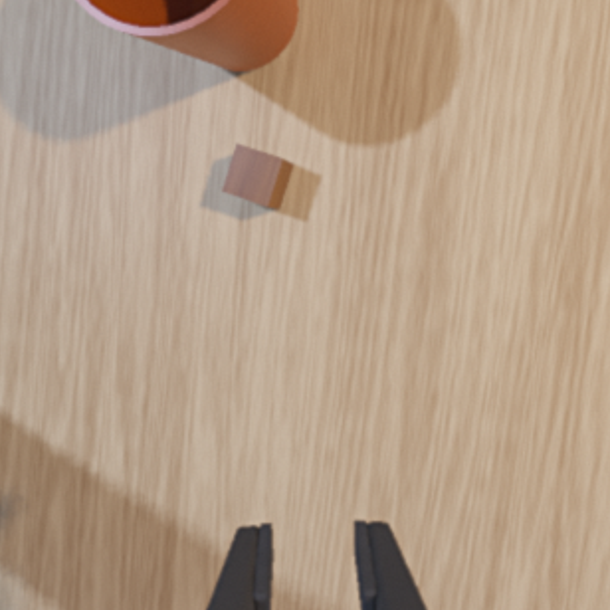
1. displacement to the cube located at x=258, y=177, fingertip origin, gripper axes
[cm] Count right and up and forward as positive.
(-2, 3, 26)
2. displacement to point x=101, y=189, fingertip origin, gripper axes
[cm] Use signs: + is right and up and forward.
(-12, 2, 30)
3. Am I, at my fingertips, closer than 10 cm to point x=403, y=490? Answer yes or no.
No
